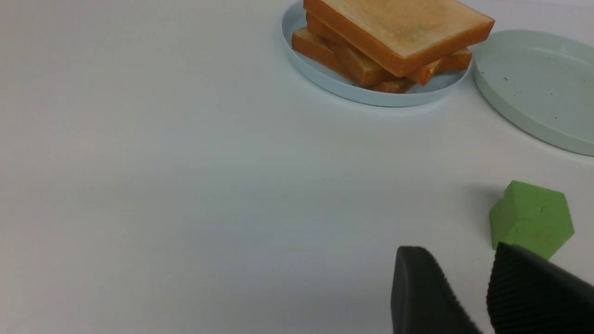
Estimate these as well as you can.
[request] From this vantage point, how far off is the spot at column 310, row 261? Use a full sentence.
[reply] Measured from the camera, the spot at column 310, row 261 is 25.1 cm away.
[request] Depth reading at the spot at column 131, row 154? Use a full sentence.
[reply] The camera's distance to the spot at column 131, row 154 comes out to 29.2 cm.
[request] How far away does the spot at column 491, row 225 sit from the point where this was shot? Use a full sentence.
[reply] The spot at column 491, row 225 is at a depth of 28.8 cm.
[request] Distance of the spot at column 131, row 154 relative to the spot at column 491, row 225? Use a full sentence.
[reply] distance from the spot at column 491, row 225 to the spot at column 131, row 154 is roughly 25.3 cm
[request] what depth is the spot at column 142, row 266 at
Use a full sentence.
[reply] As far as I can tell, the spot at column 142, row 266 is 23.6 cm from the camera.
